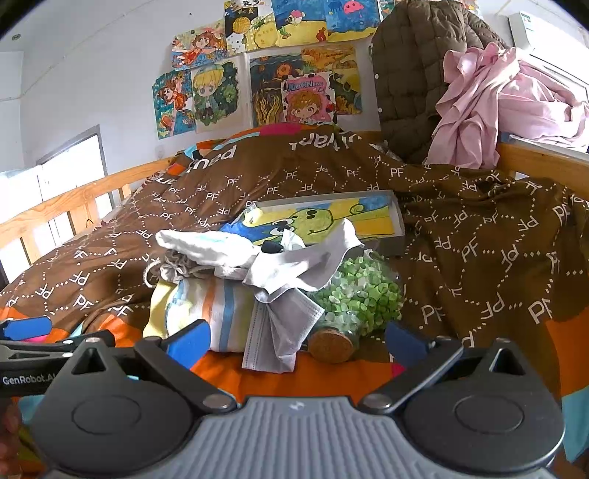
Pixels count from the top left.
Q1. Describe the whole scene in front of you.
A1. You are facing a bed with wooden rails, covered by a brown patterned spread with orange patches, and your black gripper is in the foreground. On the bed are a shallow box with a cartoon picture, a heap of cloths and a clear container of green leaves with a round wooden-looking end. Behind it, colourful pictures hang on a pale wall, with a dark quilted item and pink fabric to the right.

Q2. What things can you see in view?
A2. A patterned bedspread, wooden rails, crumpled cloths, a picture-lined box, a clear container of green leaves, wall pictures, a dark quilted item, pink fabric and your gripper.

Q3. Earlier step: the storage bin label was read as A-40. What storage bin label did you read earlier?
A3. Bin label A-40

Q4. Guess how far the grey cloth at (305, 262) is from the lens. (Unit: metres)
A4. roughly 0.287m

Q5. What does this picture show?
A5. It shows your black gripper in front of a bed piled with cloths, a cartoon-lined box and a clear container of green leaves, with colourful pictures on the wall behind.

